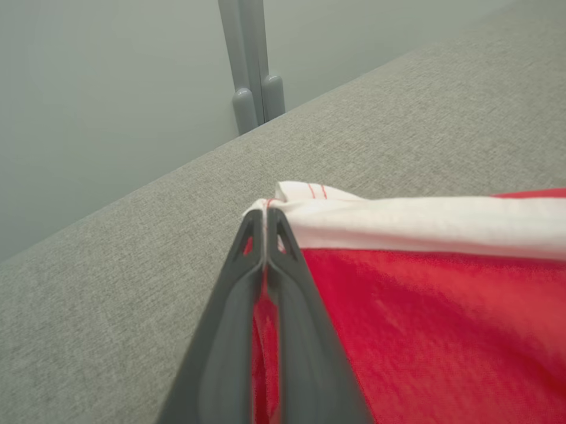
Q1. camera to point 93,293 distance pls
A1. 13.9cm.

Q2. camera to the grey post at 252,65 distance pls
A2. 45.4cm.

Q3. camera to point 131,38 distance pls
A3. 32.7cm.

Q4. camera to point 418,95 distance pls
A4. 23.5cm.

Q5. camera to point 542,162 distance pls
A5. 17.7cm.

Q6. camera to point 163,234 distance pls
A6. 16.3cm.

